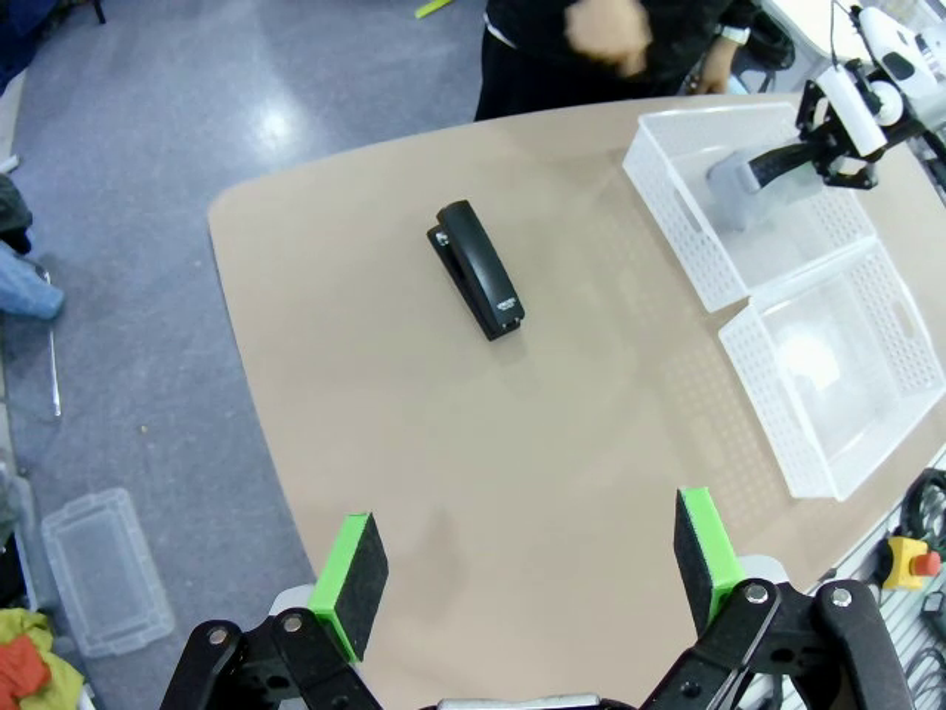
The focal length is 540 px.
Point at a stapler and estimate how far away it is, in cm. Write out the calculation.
Location: (479, 268)
Edge pixels: (441, 208), (513, 331)
Span in the image = √((513 − 441)² + (331 − 208)²) = 143 px
Actual span ≈ 12.0 cm
Depth = focal length × actual span ÷ span in the image = 540 × 12.0 ÷ 143 = 45.3 cm
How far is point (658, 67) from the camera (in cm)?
65.4
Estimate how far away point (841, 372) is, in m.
0.538
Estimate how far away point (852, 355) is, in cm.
55.0
